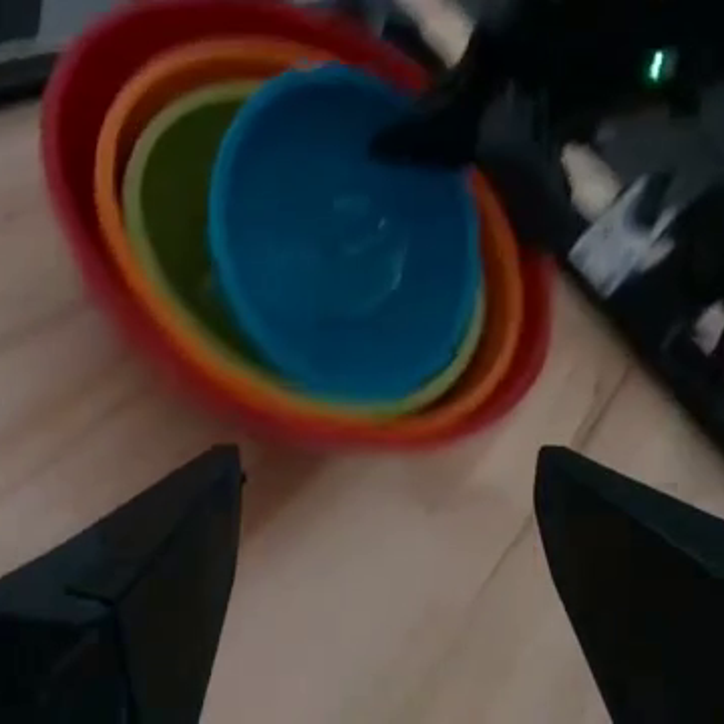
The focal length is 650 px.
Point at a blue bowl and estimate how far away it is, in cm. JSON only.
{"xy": [342, 238], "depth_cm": 33.7}
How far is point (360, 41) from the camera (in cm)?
36.9
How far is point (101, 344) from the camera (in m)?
0.334
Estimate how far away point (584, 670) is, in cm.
38.2
